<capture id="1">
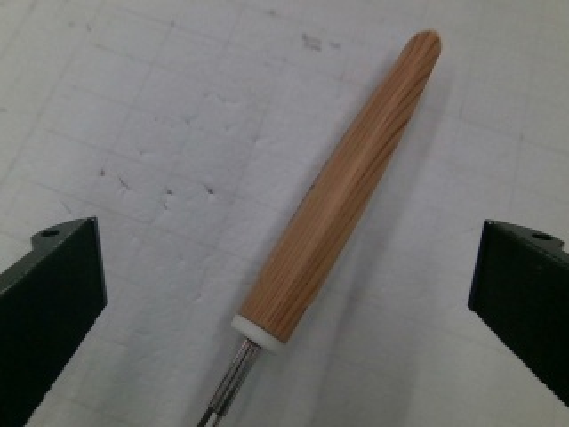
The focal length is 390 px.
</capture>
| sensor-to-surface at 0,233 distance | 122 millimetres. |
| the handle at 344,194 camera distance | 121 millimetres. |
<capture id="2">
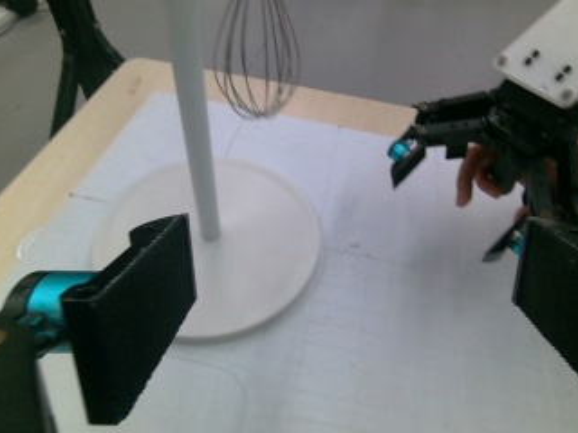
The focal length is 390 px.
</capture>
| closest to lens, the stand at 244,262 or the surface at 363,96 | The stand at 244,262. |
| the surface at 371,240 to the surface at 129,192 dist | 247 millimetres. |
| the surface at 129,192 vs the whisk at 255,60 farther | The whisk at 255,60. |
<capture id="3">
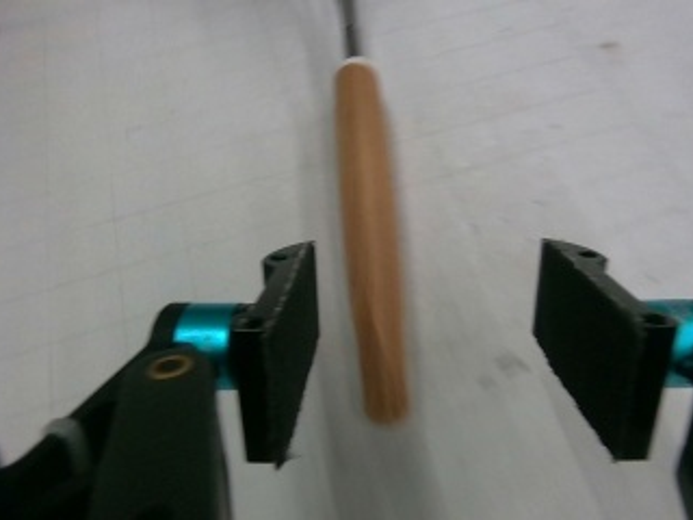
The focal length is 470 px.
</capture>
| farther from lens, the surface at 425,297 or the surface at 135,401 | The surface at 425,297. |
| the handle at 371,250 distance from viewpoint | 138 millimetres. |
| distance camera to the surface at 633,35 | 193 millimetres. |
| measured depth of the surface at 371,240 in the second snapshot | 399 millimetres. |
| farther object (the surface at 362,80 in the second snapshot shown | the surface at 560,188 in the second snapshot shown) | The surface at 362,80 in the second snapshot shown. |
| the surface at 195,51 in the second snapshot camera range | 245 millimetres. |
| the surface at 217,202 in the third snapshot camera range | 173 millimetres. |
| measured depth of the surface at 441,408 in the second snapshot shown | 299 millimetres. |
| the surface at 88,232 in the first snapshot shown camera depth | 82 millimetres. |
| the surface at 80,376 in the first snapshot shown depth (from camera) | 114 millimetres. |
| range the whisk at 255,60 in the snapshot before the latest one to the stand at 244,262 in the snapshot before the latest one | 1553 millimetres. |
